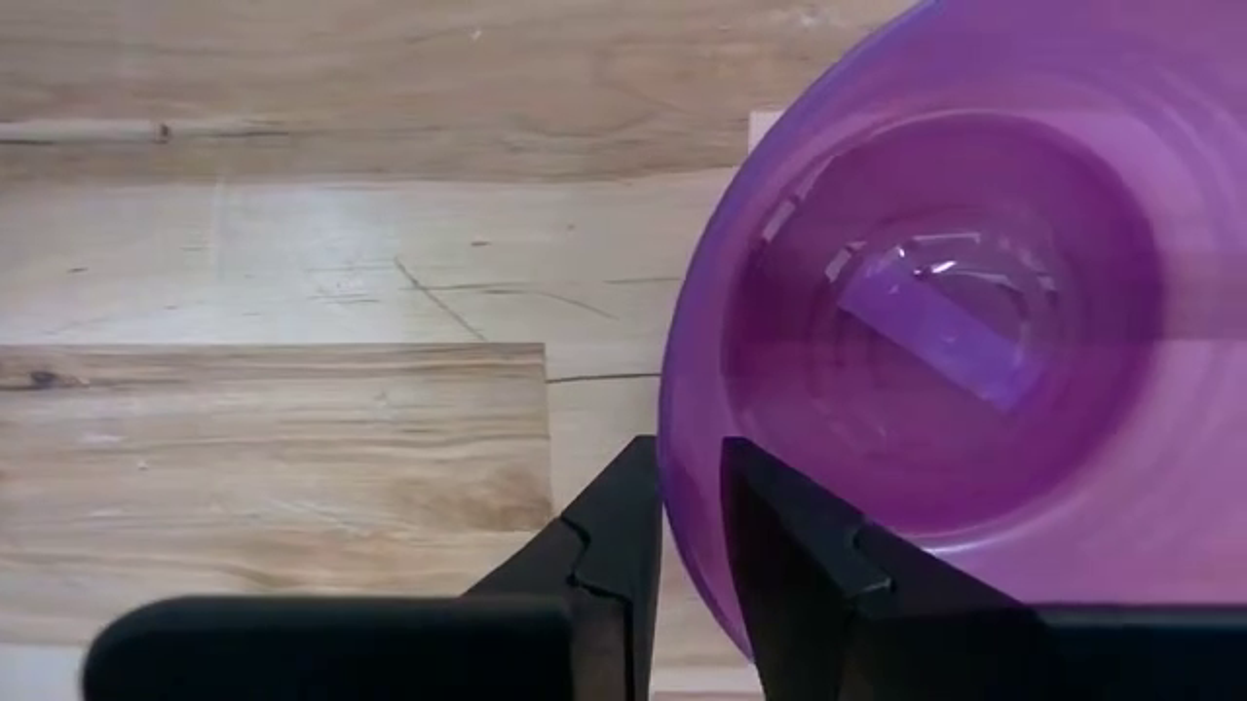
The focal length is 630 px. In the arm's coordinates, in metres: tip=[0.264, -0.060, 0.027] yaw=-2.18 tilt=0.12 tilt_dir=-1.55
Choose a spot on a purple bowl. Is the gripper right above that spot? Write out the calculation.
Purple bowl: at (959, 324)
Where the gripper would land: (665, 413)
Error right in the image ≈ 0.061 m
Error up in the image ≈ 0.019 m
Image right, in the arm's axes = (cos(yaw), sin(yaw)) = (cos(-2.18), sin(-2.18)) = (-0.572, -0.820)
Image up, in the arm's axes = (-sin(yaw), cos(yaw)) = (0.820, -0.572)
Move = error right × image right + error up × image up = 0.061 × (-0.572, -0.820) + 0.019 × (0.820, -0.572) = (-0.019, -0.061) m
Target = tip + move = (0.264, -0.060) + (-0.019, -0.061) = (0.245, -0.121) m
Length of the move = √((-0.019)² + (-0.061)²) = 0.064 m
Lined up (within 0.02 m)? 0.064 ≥ 0.02, so no
